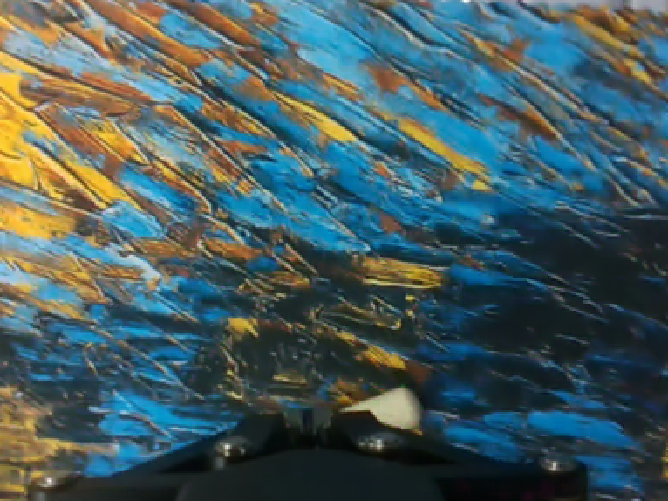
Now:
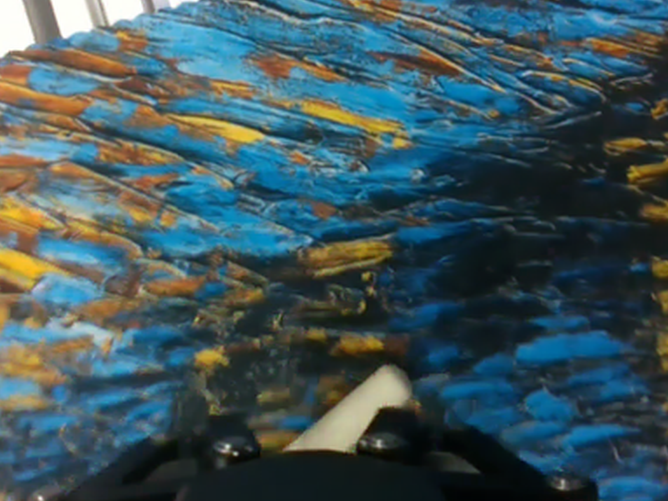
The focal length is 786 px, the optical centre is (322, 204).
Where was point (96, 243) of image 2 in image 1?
[173, 188]
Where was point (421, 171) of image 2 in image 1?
[491, 219]
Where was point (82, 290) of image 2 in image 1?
[147, 227]
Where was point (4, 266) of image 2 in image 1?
[84, 182]
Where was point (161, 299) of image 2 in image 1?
[214, 258]
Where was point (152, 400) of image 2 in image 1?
[178, 346]
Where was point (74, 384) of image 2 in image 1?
[112, 308]
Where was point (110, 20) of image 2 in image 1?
out of view
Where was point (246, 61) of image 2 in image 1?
[362, 66]
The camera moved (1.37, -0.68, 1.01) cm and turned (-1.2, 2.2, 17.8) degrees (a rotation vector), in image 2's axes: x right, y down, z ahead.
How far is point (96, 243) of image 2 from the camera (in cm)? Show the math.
Match in image 1: (173, 188)
Lens distortion: small
Without the rotation = (173, 188) rotated by (1.2, -2.2, -17.8) degrees = (142, 223)
Shift in x = 142 - 96 = 46 px
Pixels from centre = 142 - 322 = -180 px
Depth = (focal length * move right - pixels from centre * move ahead) / shift = (786 * 1.37 - (-180) * 1.01) / 46 = (1076.82 - (-181.8)) / 46 = 1258.62 / 46 = 27.4 cm
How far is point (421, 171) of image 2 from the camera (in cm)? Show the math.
Match in image 1: (491, 219)
Lens distortion: small
Without the rotation = (491, 219) rotated by (1.2, -2.2, -17.8) degrees = (454, 155)
Shift in x = 454 - 421 = 33 px
Pixels from centre = 454 - 322 = 132 px
Depth = (focal length * move right - pixels from centre * move ahead) / shift = (786 * 1.37 - 132 * 1.01) / 33 = (1076.82 - 133.32) / 33 = 943.5 / 33 = 28.6 cm
